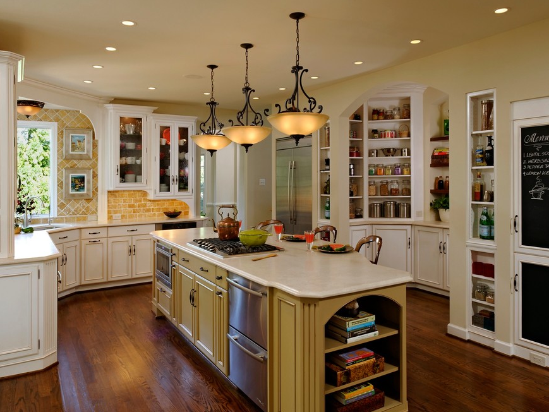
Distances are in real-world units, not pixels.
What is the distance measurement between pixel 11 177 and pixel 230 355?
213 centimetres

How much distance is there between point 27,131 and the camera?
5.76 meters

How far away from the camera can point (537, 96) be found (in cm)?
320

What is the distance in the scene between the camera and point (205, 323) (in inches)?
127

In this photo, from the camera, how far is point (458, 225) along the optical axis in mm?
3860

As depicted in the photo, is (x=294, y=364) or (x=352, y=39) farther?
(x=352, y=39)

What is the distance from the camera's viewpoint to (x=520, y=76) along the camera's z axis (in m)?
3.31

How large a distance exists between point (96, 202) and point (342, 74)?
4.01 meters

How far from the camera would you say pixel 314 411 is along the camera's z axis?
2132mm

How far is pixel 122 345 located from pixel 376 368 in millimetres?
2365

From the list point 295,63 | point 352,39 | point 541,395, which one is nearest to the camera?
point 541,395

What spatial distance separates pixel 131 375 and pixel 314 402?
1631 mm

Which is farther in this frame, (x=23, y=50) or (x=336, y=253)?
(x=23, y=50)

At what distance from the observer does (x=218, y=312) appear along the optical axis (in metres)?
2.96

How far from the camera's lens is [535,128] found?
3.25 metres

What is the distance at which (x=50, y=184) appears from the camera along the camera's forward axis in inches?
231

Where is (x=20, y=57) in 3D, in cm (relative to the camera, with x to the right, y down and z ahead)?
(-193, -112, 316)

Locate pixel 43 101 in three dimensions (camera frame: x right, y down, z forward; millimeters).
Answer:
(-2865, -1296, 5159)

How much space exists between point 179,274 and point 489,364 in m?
2.70

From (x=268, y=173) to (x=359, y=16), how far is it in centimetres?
463

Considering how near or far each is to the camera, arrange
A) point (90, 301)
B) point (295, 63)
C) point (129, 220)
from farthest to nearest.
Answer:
1. point (129, 220)
2. point (90, 301)
3. point (295, 63)

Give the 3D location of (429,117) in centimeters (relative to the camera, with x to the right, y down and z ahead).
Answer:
(211, -120, 559)

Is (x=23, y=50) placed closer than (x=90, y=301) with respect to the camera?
Yes
